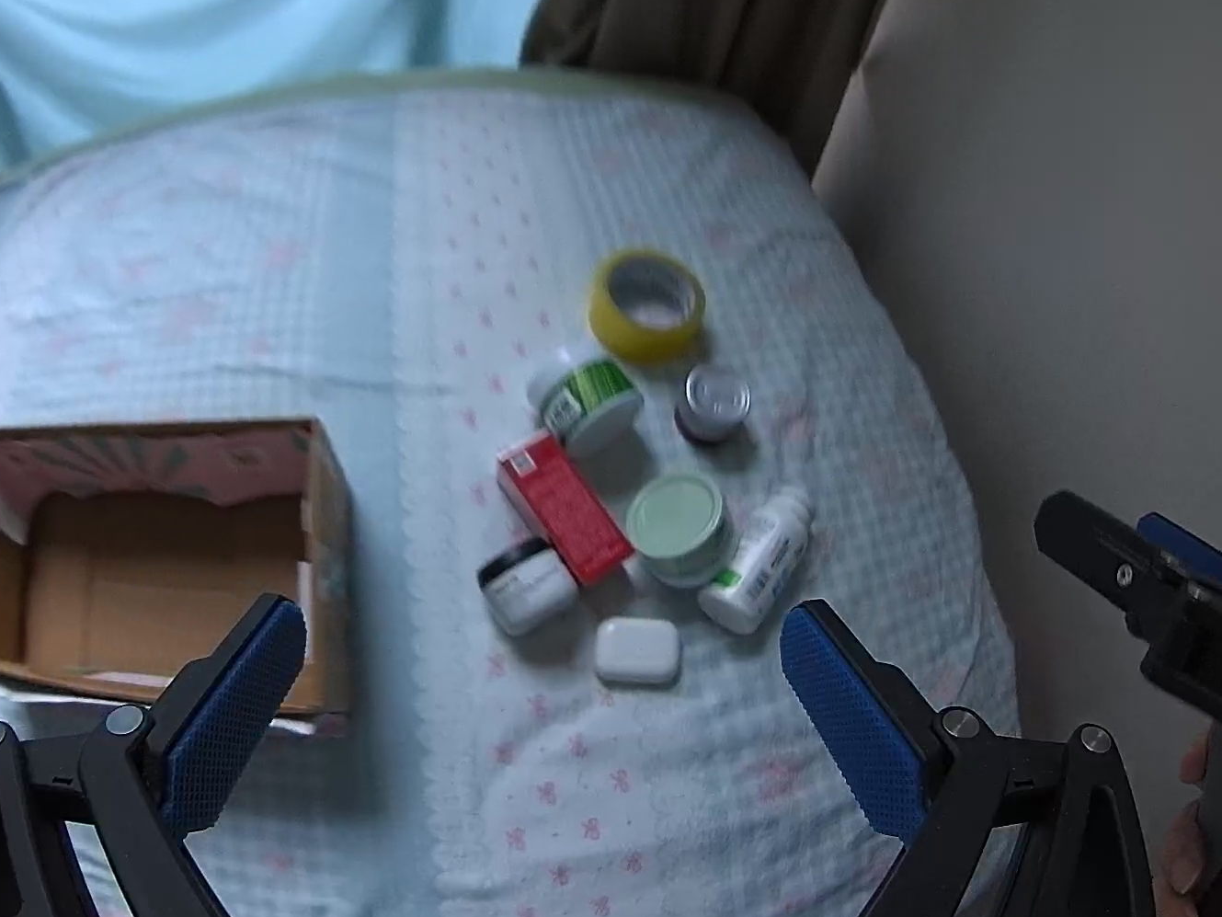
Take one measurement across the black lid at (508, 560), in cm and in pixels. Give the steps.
True size: about 4.7 cm
Opposite edges: (477, 578), (544, 540)
Size in pixels = sqrt((544 - 477)^2 + (578 - 540)^2) = 77 px
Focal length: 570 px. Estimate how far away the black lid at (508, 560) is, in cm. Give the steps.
Distance from the camera = focal length * true size / size in pixels = 570 * 4.7 / 77 = 34.8 cm
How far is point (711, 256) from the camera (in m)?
0.512
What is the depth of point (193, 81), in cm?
69.1
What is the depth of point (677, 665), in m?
0.343
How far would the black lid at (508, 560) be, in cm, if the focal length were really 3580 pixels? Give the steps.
Distance from the camera = focal length * true size / size in pixels = 3580 * 4.7 / 77 = 218.5 cm
